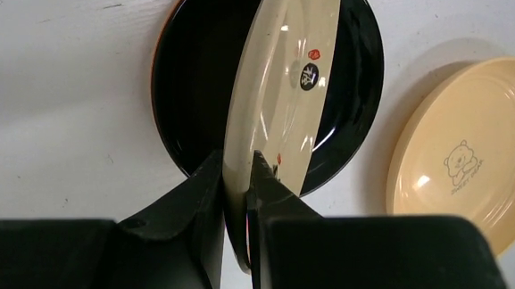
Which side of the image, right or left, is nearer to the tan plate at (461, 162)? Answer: right
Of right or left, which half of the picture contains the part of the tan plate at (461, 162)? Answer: right
